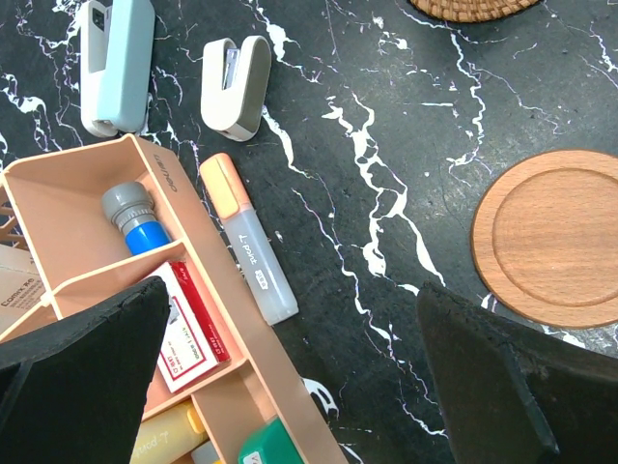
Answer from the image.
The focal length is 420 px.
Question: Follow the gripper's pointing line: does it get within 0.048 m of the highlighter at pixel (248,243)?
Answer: no

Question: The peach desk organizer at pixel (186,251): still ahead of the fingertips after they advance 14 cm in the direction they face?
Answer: no

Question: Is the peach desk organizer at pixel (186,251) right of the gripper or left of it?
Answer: left

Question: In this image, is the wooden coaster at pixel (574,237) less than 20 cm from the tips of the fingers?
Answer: yes

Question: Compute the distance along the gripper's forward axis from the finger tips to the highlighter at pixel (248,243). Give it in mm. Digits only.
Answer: 83

